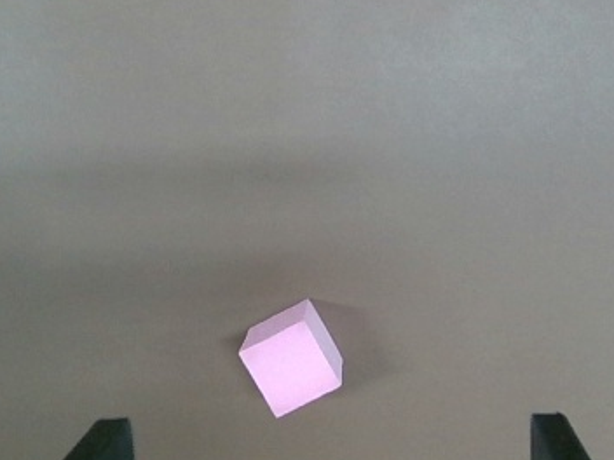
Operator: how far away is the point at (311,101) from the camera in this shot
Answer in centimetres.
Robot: That's 56.6 centimetres.
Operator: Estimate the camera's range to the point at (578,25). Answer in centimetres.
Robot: Estimated at 53.0 centimetres.
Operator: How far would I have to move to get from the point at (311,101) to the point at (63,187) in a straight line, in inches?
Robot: Around 8.9 inches.
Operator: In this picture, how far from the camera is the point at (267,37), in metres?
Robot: Approximately 0.560 metres.
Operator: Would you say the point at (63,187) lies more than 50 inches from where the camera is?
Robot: no
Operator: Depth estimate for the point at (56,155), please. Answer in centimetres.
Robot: Close to 59.8 centimetres.
